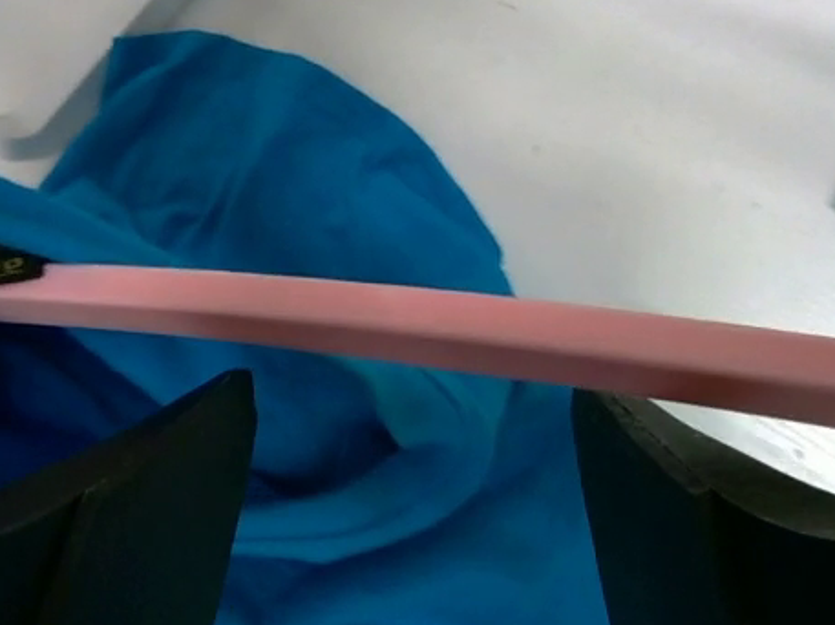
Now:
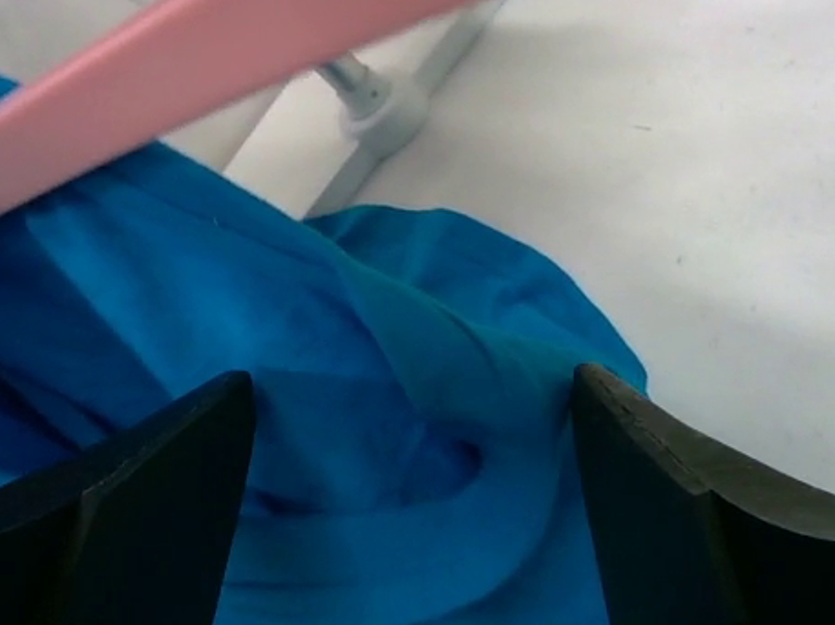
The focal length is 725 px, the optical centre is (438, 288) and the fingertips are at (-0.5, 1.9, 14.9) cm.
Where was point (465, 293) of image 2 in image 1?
[326, 156]
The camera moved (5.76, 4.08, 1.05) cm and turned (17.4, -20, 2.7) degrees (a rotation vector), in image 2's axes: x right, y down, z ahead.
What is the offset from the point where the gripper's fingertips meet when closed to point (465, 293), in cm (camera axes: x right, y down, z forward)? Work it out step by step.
Same point in image 1: (326, 156)
Lens distortion: small
With the camera's turn undone = (326, 156) rotated by (-17.4, 20, -2.7) degrees = (583, 379)
Disparity in x = 583 - 465 = 118 px
Pixels from centre = 583 - 438 = 145 px
Depth = (focal length * move right - pixels from centre * move ahead) / disparity = (725 * 5.76 - 145 * 1.05) / 118 = (4176 - 152.25) / 118 = 4023.75 / 118 = 34.1 cm
Right of the camera = (x - centre x) * depth / focal length = (465 - 438) * 34.1 / 725 = 1.3 cm
Down from the camera = (y - centre y) * depth / focal length = (293 - 288) * 34.1 / 725 = 0.2 cm
Offset = (right, down, depth) - fingertips = (1.3, 0.2, 34.1) - (-0.5, 1.9, 14.9) = (1.8, -1.7, 19.2) cm
Would closing now pinch that exact spot? no
